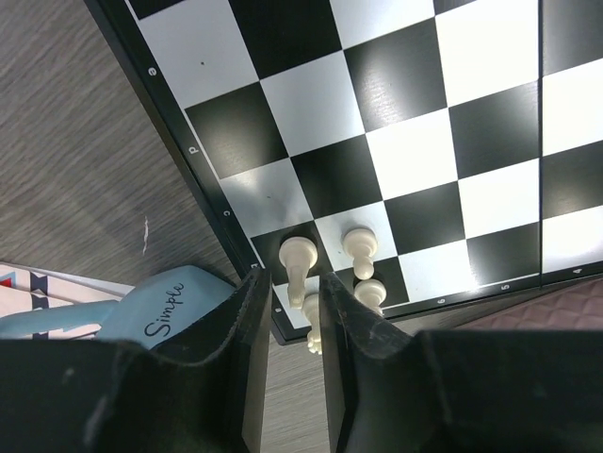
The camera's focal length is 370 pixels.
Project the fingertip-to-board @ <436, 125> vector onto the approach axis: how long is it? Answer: 3.8 centimetres
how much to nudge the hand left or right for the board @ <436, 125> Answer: Right: 5.5 centimetres
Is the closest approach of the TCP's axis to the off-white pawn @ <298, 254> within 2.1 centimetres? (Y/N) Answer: Y
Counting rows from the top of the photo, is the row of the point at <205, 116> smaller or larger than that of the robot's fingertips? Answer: Smaller
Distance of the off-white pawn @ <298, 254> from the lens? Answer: 16.8 centimetres
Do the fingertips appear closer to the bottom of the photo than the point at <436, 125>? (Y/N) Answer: Y
